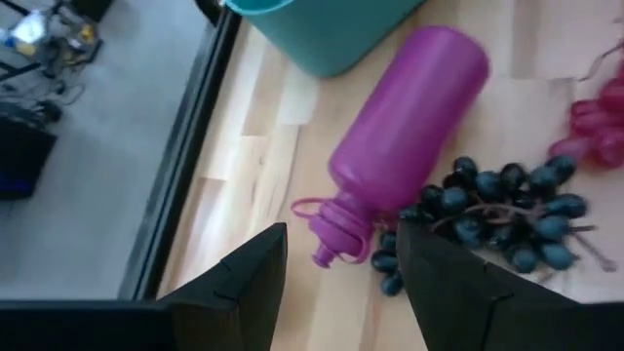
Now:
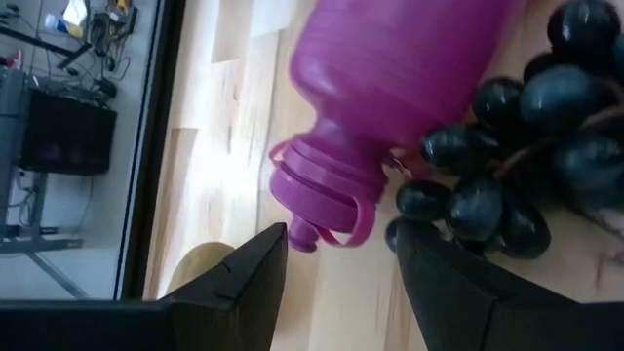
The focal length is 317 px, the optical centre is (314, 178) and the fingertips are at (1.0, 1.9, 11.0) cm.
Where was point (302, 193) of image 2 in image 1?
[331, 230]
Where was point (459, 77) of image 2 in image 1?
[416, 183]
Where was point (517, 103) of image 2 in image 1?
[439, 198]
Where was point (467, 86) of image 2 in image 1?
[418, 185]
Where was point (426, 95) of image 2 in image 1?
[402, 190]
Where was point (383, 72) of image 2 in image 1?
[381, 175]
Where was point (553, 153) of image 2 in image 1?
[452, 223]
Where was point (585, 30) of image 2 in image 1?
[465, 171]
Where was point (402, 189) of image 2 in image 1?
[383, 235]
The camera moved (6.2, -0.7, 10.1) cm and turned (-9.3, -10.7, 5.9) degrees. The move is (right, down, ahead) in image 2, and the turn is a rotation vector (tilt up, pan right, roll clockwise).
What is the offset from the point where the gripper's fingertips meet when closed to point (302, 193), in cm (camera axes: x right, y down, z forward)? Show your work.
Same point in image 1: (331, 230)
Lens distortion: small
Corrected for the turn = (331, 230) rotated by (9.3, 10.7, -5.9) degrees = (394, 174)
Disparity in x = 394 - 302 = 92 px
Pixels from centre = 394 - 314 = 80 px
Depth = (focal length * move right - pixels from centre * move ahead) / disparity = (317 * 6.2 - 80 * 10.1) / 92 = (1965.4 - 808) / 92 = 1157.4 / 92 = 12.6 cm
Right of the camera = (x - centre x) * depth / focal length = (302 - 314) * 12.6 / 317 = -0.5 cm
Down from the camera = (y - centre y) * depth / focal length = (193 - 178) * 12.6 / 317 = 0.6 cm
From the fingertips = (right, down, depth) - fingertips = (-0.5, 0.6, 12.6) - (1.0, 1.9, 11.0) = (-1.5, -1.3, 1.6) cm
Would the fingertips close on that exact spot? no
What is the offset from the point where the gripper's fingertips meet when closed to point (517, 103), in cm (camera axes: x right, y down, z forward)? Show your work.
Same point in image 1: (439, 198)
Lens distortion: small, but the parallax is too slight for a reliable depth
Depth by eye: about 10.0 cm
Right of the camera = (x - centre x) * depth / focal length = (517 - 314) * 10.0 / 317 = 6.4 cm
Down from the camera = (y - centre y) * depth / focal length = (103 - 178) * 10.0 / 317 = -2.4 cm
From the fingertips = (right, down, depth) - fingertips = (6.4, -2.4, 10.0) - (1.0, 1.9, 11.0) = (5.4, -4.3, -1.0) cm
Would the fingertips close on that exact spot? no
